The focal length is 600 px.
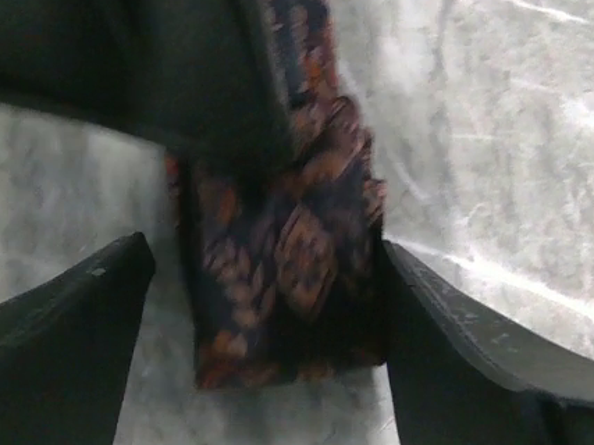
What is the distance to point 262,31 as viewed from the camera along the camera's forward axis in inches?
4.07

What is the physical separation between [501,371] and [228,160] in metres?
0.069

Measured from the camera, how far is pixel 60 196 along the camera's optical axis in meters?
0.152

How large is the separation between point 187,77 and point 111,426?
0.073m

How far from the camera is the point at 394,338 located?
131mm

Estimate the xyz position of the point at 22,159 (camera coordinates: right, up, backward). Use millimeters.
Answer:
(-70, 16, -151)

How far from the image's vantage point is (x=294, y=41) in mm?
141

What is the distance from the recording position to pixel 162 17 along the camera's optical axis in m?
0.096

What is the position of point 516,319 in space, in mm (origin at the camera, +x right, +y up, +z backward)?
(59, -26, -165)

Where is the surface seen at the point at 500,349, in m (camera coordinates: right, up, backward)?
(0.028, -0.017, -0.084)

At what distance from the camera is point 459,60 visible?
6.51 inches

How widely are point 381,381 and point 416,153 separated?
0.061 metres

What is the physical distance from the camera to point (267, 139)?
0.122 meters

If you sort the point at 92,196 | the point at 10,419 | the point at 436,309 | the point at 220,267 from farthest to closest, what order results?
the point at 92,196 > the point at 220,267 > the point at 436,309 > the point at 10,419

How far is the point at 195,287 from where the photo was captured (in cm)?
13.6

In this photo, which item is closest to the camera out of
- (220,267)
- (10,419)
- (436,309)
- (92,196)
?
(10,419)

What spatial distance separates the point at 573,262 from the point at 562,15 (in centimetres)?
7.0

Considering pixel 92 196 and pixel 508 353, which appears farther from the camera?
pixel 92 196

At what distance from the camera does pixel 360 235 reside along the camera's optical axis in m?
0.135

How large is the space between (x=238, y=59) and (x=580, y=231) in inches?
4.46

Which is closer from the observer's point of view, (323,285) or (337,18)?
(323,285)

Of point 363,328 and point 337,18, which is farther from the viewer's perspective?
point 337,18

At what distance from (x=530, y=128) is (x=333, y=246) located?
7.3 cm
